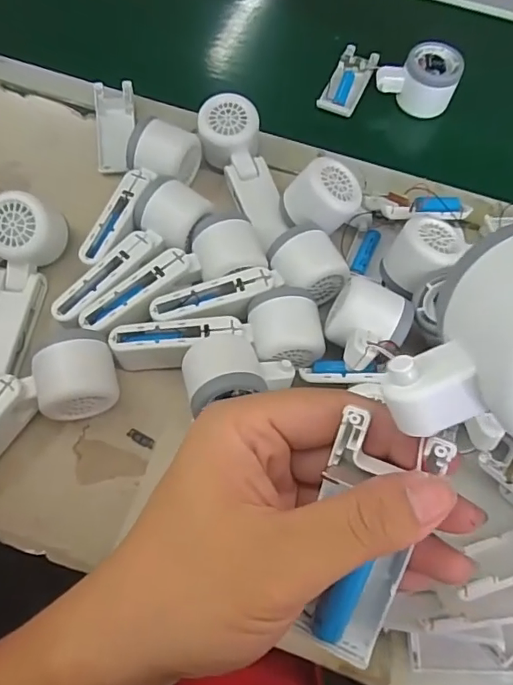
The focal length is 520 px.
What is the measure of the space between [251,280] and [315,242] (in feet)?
0.21

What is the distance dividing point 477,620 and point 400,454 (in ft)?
0.68

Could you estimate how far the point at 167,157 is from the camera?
0.47 metres

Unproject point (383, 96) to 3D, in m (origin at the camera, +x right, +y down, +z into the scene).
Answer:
(0.144, -0.279, 0.587)

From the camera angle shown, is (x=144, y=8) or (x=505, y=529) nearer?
(x=505, y=529)

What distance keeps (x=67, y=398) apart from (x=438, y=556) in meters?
0.28

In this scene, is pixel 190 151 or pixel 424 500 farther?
pixel 190 151

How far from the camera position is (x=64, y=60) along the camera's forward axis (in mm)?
1640

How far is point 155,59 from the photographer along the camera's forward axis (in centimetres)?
175.1

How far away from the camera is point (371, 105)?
0.59 meters

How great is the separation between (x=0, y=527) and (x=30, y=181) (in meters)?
0.33

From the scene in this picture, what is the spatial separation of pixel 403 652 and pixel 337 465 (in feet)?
0.80

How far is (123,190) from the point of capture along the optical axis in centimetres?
46.1

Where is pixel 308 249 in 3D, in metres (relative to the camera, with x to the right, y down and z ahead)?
(0.044, -0.078, 0.434)

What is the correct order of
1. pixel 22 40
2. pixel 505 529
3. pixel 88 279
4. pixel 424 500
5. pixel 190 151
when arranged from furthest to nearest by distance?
pixel 22 40
pixel 190 151
pixel 88 279
pixel 505 529
pixel 424 500

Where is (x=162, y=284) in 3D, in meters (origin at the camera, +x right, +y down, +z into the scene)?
(-0.078, -0.048, 0.427)

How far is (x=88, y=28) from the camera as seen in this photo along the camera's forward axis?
63.96 inches

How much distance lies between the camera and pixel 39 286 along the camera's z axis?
17.60 inches

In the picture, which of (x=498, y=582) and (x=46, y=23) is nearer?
(x=498, y=582)

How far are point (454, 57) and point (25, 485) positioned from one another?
0.58 meters

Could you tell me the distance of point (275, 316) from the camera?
41.8 centimetres

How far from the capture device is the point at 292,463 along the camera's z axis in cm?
20.5

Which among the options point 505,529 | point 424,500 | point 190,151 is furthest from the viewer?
point 190,151
